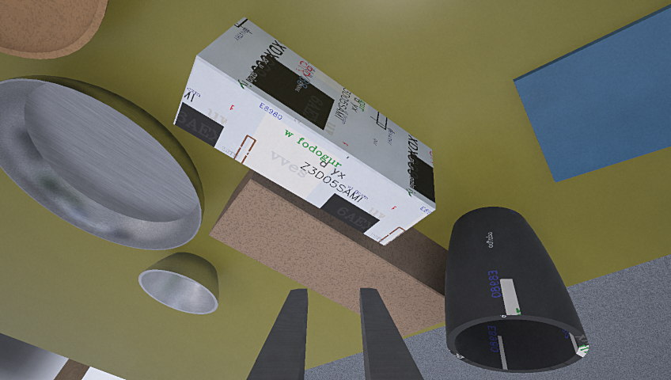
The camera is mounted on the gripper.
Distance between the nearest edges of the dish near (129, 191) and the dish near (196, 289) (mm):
22
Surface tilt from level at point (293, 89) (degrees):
90
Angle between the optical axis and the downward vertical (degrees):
44
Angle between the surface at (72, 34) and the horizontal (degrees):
44
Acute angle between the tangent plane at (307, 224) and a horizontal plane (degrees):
0
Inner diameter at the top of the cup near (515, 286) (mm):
53
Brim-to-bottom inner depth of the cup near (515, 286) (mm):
67
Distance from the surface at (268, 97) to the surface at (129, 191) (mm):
171
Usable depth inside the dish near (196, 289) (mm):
24
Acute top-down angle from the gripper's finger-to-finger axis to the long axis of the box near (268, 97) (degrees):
33
